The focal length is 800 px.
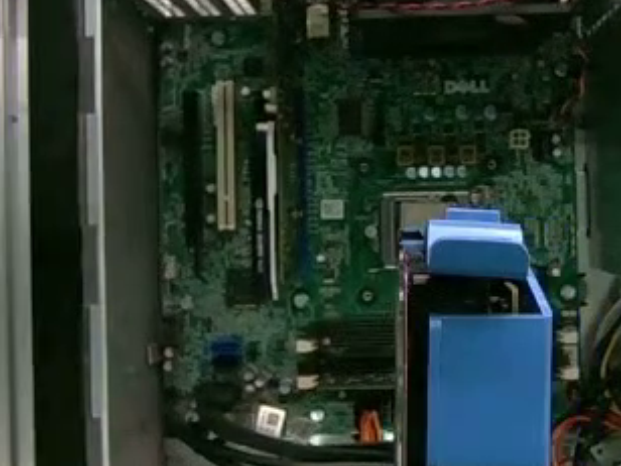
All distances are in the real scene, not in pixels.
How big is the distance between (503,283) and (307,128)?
0.345 meters

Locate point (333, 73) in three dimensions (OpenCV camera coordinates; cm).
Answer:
(1.4, -9.4, 46.6)

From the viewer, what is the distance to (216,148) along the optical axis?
18.58 inches

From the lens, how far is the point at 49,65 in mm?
324

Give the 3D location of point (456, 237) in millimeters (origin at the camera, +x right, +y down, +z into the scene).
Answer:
(24, 1, 130)

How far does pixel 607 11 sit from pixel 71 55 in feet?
0.849

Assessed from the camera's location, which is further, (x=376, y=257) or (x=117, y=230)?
(x=376, y=257)

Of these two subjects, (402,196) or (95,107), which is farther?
(402,196)

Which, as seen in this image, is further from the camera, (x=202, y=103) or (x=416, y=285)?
(x=202, y=103)

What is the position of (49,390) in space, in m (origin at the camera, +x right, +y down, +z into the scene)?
(-0.099, 0.060, 0.327)

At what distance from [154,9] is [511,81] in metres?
0.205

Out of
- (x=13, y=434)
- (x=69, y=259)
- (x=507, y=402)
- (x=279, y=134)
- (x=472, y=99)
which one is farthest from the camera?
(x=13, y=434)

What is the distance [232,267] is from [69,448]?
0.553 feet

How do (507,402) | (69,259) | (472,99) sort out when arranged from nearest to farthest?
1. (507,402)
2. (69,259)
3. (472,99)

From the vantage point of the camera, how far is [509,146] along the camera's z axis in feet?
1.483

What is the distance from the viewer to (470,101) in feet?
1.502

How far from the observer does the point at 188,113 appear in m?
0.467

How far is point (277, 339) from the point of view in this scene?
473 mm

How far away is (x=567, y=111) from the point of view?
17.80 inches

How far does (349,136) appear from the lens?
1.529ft

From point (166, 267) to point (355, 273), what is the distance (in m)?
0.109

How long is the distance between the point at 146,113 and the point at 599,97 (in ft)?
0.831

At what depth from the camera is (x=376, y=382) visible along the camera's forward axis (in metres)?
0.450
